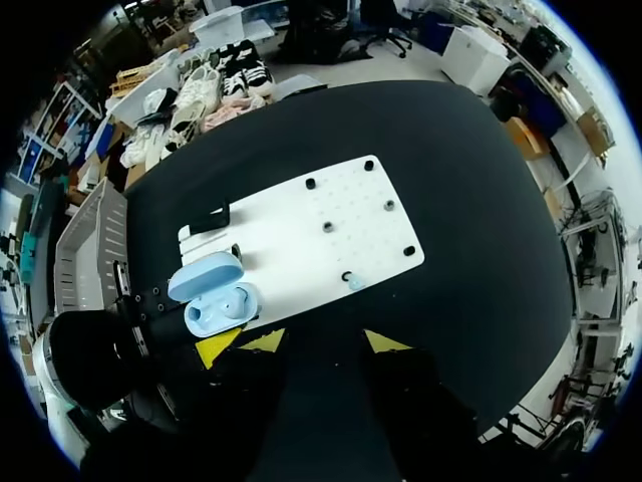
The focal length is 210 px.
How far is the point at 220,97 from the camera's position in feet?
1.899

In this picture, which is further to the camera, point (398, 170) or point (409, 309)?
point (398, 170)

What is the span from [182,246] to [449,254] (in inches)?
14.36

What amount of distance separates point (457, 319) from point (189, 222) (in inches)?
15.69

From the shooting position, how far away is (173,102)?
0.515 m

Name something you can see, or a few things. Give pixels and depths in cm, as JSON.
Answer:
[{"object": "loose earbud", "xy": [353, 284], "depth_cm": 22.9}, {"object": "white board", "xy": [302, 231], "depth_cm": 24.7}]

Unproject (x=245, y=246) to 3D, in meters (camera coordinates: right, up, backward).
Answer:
(-0.098, 0.007, -0.245)

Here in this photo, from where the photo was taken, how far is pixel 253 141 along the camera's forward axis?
0.283 m

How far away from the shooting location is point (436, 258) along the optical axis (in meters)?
0.245

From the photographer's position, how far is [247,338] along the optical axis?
229 millimetres

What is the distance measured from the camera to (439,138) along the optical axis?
280mm

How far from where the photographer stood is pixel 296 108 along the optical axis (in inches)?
11.57

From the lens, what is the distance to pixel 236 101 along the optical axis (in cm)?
51.4

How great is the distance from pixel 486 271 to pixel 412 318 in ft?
0.449

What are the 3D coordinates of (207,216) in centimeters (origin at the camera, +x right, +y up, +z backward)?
(-14.6, 4.4, -22.9)

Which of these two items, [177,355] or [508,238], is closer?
[177,355]

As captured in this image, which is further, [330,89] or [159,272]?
[330,89]

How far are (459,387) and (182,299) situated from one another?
34.2 cm
